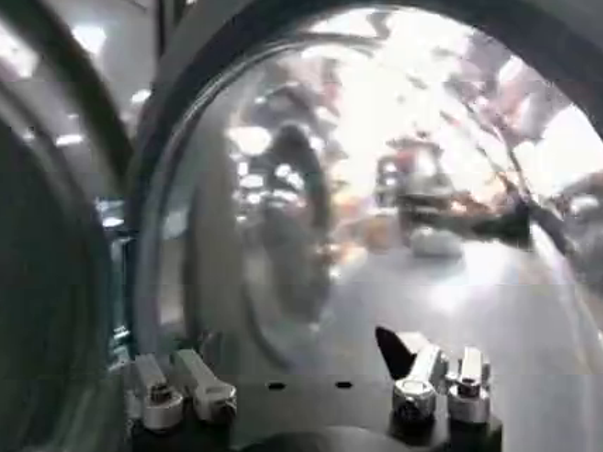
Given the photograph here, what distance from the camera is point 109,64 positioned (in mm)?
456

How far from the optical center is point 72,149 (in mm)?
389

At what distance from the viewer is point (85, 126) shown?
1.312ft

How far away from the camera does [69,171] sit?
1.268ft

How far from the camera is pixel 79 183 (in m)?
0.394
